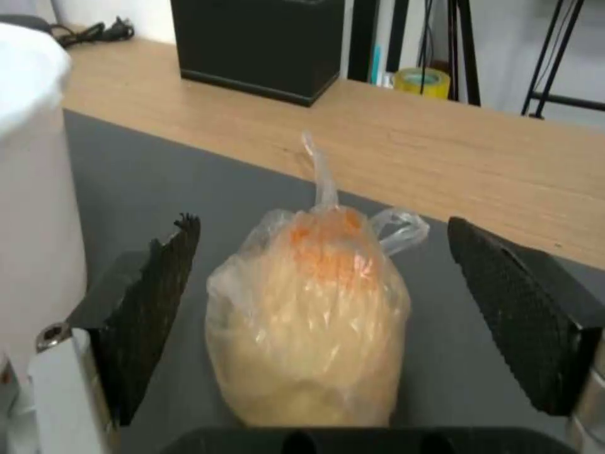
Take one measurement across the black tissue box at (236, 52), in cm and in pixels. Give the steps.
True span ≈ 22.1 cm
Edge pixels: (178, 52), (340, 52)
Span in the image = 340 - 178 = 162 px
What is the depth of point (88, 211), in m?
0.220
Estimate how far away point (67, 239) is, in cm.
15.2
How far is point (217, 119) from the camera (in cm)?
33.0
